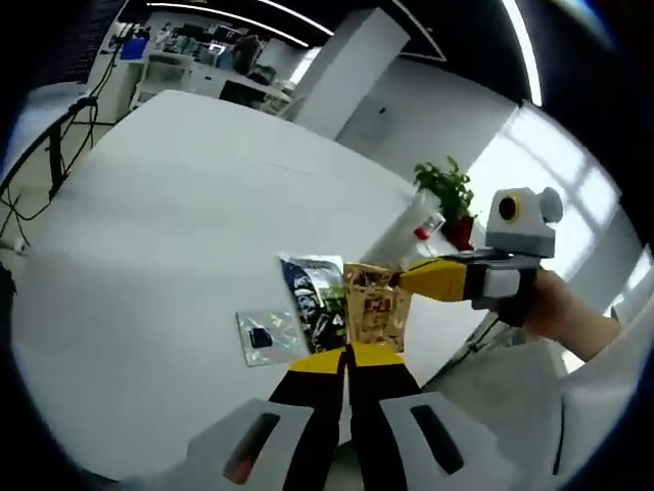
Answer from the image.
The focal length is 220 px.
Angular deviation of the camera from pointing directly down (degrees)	57°
